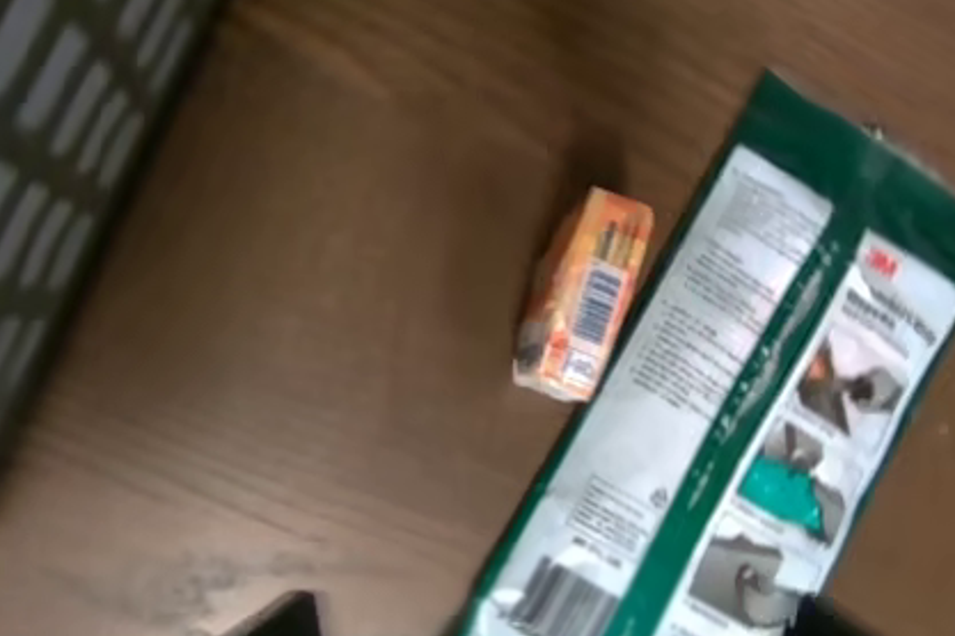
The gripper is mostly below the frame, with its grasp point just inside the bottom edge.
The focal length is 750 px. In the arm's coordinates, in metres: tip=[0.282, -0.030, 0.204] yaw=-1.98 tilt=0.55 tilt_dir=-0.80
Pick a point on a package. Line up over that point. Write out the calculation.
Package: at (690, 509)
Spot straight below the gripper: (420, 470)
Error right in the picture: about 0.111 m
Error up in the picture: about -0.015 m
Picture right, in the arm's axes = (cos(yaw), sin(yaw)) = (cos(-1.98), sin(-1.98)) = (-0.398, -0.917)
Picture up, in the arm's axes = (-sin(yaw), cos(yaw)) = (0.917, -0.398)
Move = error right * picture right + error up * picture up = 0.111 * (-0.398, -0.917) + (-0.015) * (0.917, -0.398) = (-0.058, -0.096) m
New position = tip + move = (0.282, -0.030) + (-0.058, -0.096) = (0.224, -0.126) m
Distance to move = sqrt((-0.058)^2 + (-0.096)^2) = 0.112 m
Lined up before moving (within 0.02 m)? 0.112 >= 0.02, so no
